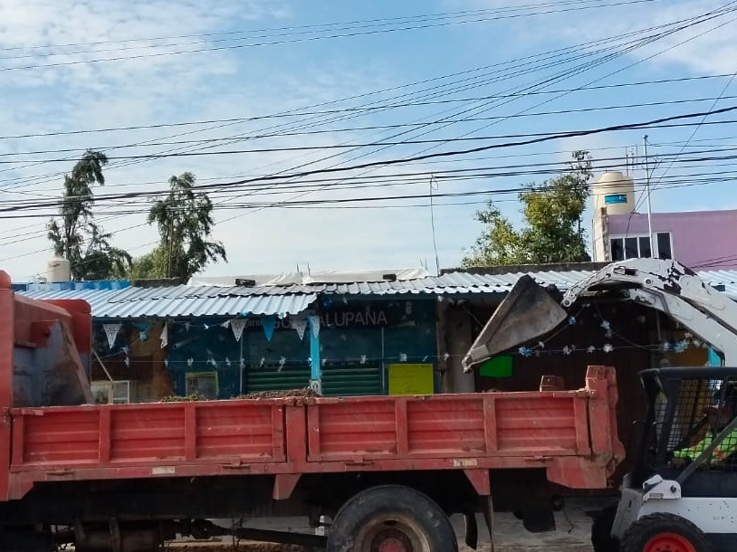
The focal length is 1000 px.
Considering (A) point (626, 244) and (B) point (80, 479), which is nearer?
(B) point (80, 479)

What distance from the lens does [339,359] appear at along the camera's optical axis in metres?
15.5

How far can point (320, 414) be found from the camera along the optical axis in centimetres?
812

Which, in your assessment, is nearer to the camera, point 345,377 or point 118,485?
point 118,485

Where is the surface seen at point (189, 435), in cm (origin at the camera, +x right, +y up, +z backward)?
(-144, -128, -804)

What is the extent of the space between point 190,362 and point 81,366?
5.62 m

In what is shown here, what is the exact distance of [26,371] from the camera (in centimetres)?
863

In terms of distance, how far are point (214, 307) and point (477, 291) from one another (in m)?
3.66

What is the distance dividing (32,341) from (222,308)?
519 centimetres

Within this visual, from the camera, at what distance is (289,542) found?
8.65 meters

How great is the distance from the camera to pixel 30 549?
8.44 meters

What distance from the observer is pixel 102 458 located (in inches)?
314

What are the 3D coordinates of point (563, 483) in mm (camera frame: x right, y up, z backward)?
(1525, -1635, -8105)

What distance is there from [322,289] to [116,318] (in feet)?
9.81

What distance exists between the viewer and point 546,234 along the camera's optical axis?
28951 mm

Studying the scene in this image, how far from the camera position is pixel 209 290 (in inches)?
616

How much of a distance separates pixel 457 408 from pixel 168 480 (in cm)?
248

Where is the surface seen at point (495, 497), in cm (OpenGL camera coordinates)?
(105, -185, -856)

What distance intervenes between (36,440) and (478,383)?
29.8 ft

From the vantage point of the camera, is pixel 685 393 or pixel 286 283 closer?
pixel 685 393

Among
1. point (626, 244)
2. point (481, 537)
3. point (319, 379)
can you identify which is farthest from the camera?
point (626, 244)

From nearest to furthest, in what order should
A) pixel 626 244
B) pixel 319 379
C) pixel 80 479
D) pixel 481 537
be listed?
pixel 80 479
pixel 481 537
pixel 319 379
pixel 626 244

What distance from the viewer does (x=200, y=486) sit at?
331 inches
